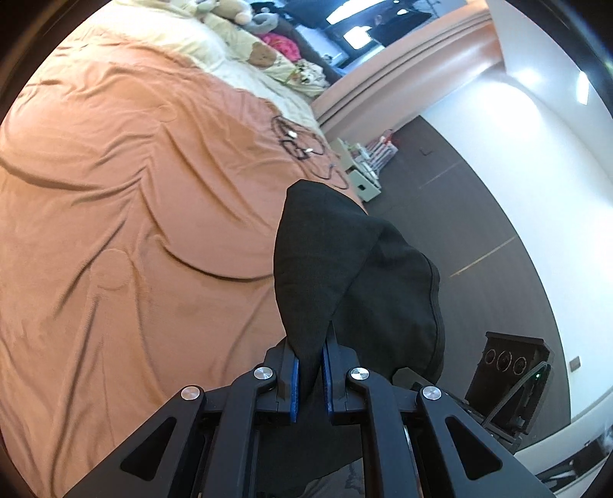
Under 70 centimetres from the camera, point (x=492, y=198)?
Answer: No
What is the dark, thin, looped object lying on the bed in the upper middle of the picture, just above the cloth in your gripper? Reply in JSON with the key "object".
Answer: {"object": "cable"}
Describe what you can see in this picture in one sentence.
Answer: A black gripper holds a piece of dark cloth over a bed with a rumpled orange cover, with stuffed toys at the far end and a grey floor and white wall to the right.
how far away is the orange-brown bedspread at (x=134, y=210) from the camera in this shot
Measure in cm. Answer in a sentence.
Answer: In camera coordinates, the orange-brown bedspread at (x=134, y=210) has a depth of 24.7 centimetres.
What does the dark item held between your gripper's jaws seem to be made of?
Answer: Fabric
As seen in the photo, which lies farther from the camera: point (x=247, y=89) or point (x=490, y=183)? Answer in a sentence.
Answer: Comparing point (x=490, y=183) and point (x=247, y=89), the more distant object is point (x=490, y=183).
